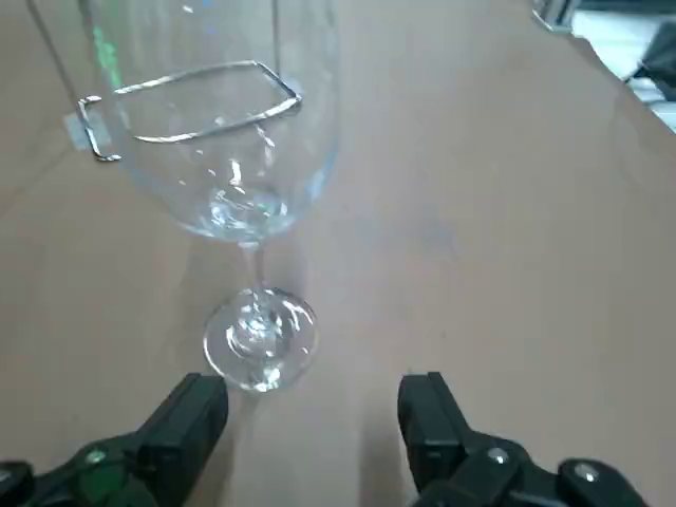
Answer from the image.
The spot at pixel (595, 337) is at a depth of 0.263 meters.
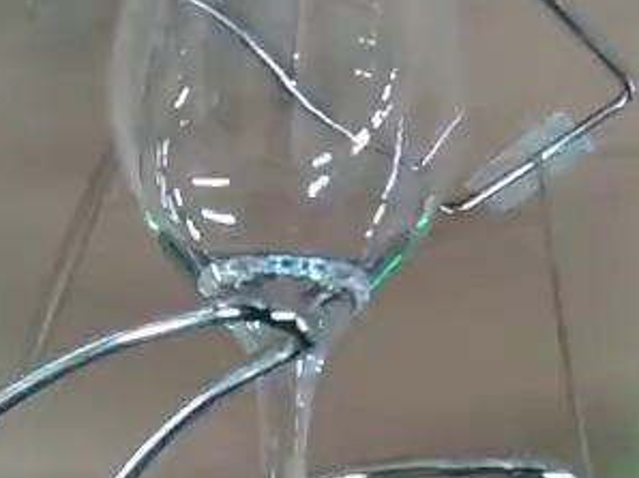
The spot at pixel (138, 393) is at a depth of 0.607 meters.
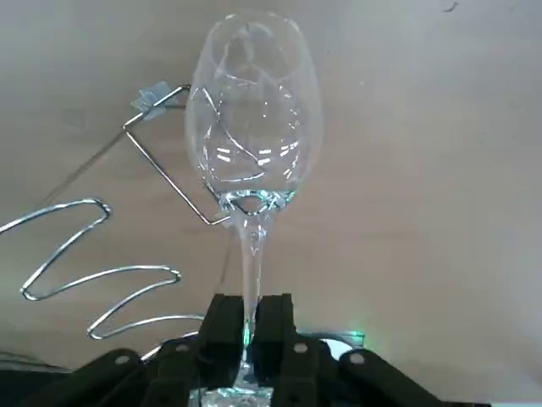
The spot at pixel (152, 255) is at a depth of 0.593 meters.
